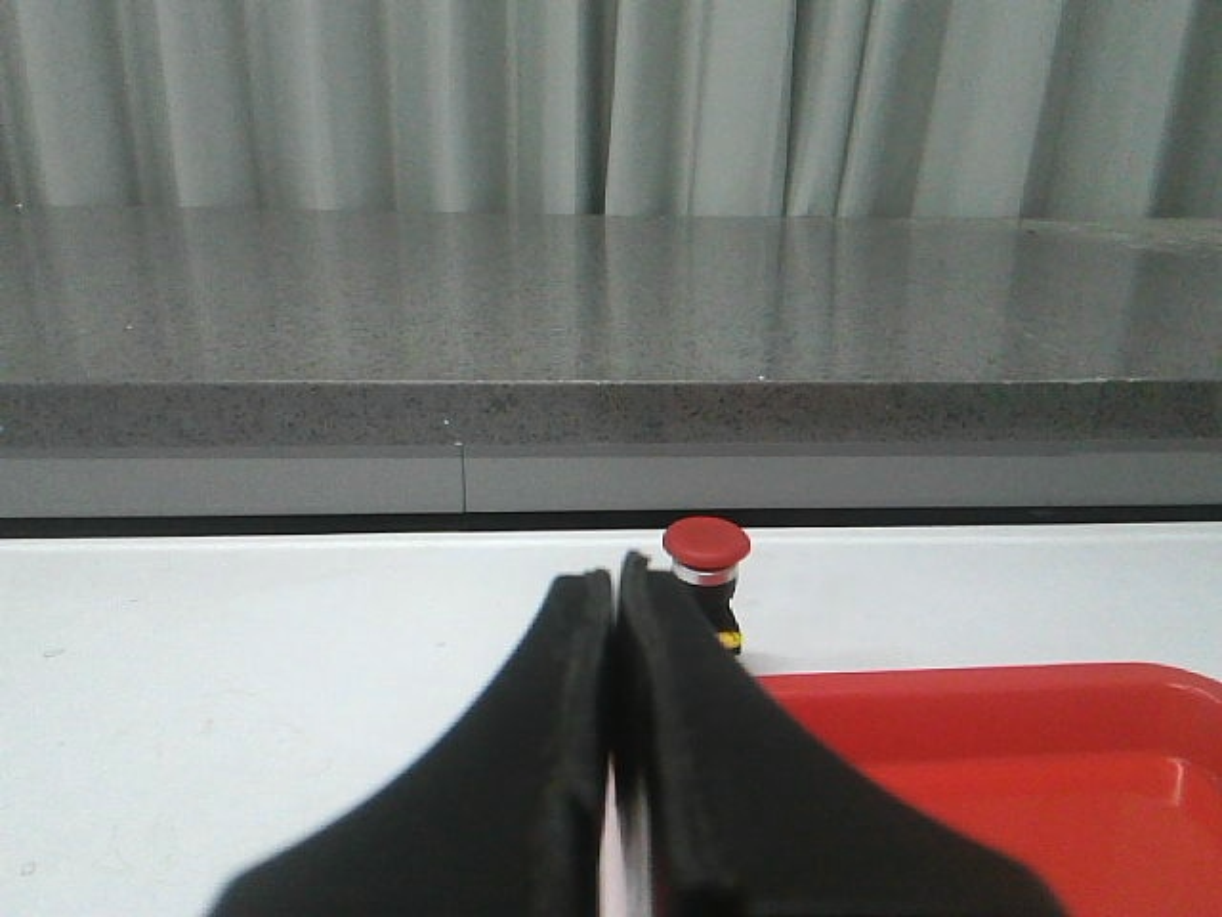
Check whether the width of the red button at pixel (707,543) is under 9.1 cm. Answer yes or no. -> Yes
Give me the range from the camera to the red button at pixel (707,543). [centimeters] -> Approximately 40.9 cm
